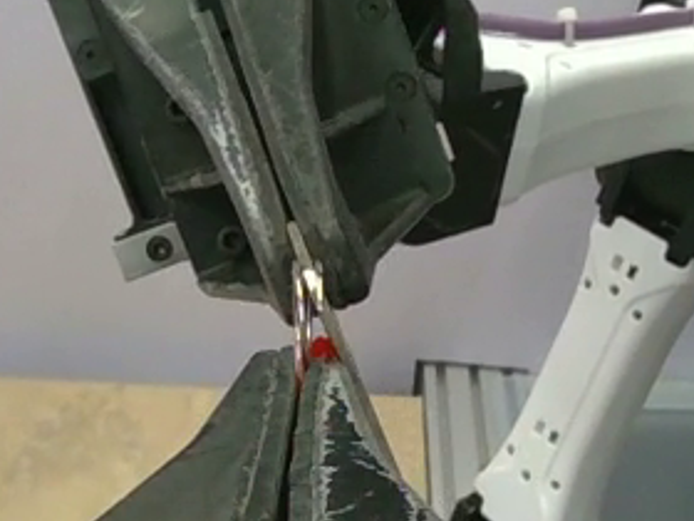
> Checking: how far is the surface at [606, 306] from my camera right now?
0.579 metres
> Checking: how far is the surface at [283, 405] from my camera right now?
0.123 metres
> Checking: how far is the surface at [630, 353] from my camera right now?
0.573 metres
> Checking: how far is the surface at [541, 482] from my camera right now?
0.609 metres
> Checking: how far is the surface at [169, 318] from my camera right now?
0.937 metres
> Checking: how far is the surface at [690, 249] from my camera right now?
0.540 metres
